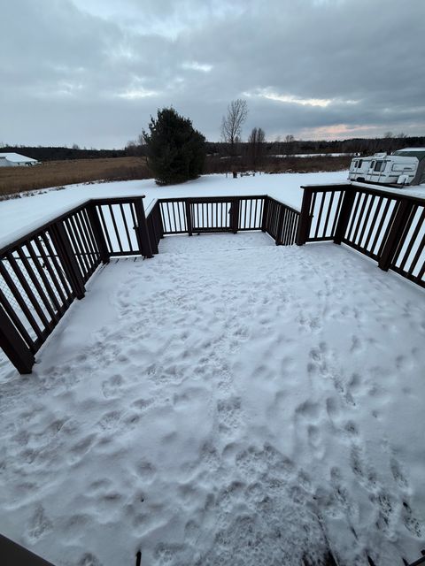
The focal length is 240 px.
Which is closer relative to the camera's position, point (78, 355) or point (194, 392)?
point (194, 392)

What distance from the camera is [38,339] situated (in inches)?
87.0

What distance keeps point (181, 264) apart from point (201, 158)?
16.9 meters

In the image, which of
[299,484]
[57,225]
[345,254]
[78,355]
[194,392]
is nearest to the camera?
[299,484]

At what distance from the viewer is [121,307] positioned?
2.84m

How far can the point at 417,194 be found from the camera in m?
2.77

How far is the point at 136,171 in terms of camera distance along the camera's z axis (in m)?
22.5

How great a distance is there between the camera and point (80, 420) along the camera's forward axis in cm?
169

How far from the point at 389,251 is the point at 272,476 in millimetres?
3117

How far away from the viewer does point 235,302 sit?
9.16 feet

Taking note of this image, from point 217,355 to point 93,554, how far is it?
1.35 m

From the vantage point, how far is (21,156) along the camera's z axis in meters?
64.8

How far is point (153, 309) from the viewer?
9.05 ft

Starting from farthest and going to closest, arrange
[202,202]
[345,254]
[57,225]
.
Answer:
[202,202] > [345,254] > [57,225]

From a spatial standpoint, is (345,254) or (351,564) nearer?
(351,564)

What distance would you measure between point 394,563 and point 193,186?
56.4ft

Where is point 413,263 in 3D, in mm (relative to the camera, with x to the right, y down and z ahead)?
(2455, -243, 2873)

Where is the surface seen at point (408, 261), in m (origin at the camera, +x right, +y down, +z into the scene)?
(4.37, -0.48, 5.25)

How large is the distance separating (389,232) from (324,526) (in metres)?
3.31

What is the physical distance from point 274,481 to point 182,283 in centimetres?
235

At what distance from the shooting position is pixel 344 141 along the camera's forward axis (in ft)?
158

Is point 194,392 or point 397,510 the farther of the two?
point 194,392

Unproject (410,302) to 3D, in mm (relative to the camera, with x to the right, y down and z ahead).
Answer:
(2224, 214, 2648)
